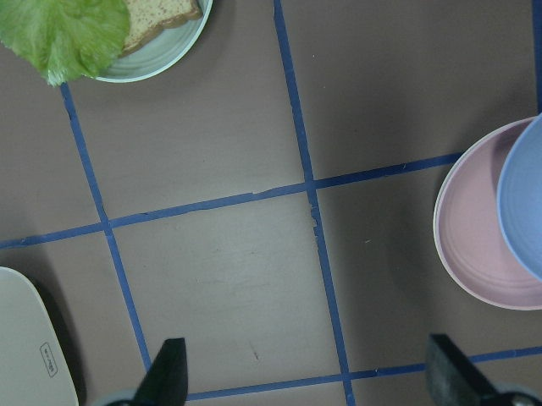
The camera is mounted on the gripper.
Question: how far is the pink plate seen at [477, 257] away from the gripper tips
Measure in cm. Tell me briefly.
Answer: roughly 33.5 cm

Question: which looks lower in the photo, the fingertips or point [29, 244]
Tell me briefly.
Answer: The fingertips are lower in the photo.

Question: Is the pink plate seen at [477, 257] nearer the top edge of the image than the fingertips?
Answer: Yes.

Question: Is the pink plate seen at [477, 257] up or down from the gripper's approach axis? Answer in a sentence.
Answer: The gripper should go down.

